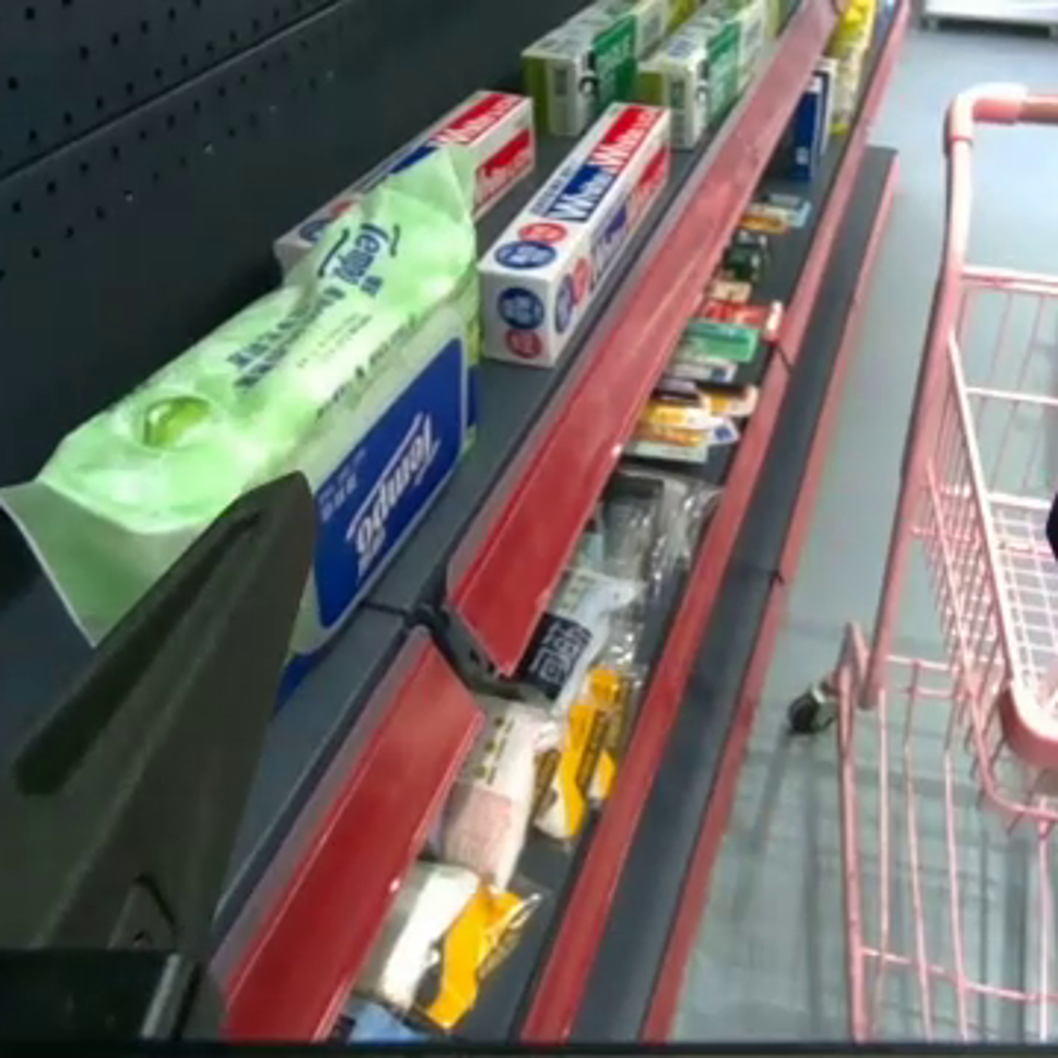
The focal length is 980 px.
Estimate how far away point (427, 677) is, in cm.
31.9
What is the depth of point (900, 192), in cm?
245.6
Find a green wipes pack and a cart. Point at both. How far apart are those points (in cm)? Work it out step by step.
Green wipes pack: at (318, 392), depth: about 26.4 cm
Cart: at (1006, 886), depth: about 122.4 cm
Difference across the image: about 73.6 cm
Depth difference = 122.4 - 26.4 = 96.0 cm
Total distance = sqrt(difference across the image^2 + depth difference^2) = sqrt(73.6^2 + 96.0^2) = 121.0 cm
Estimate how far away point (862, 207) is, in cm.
214.2
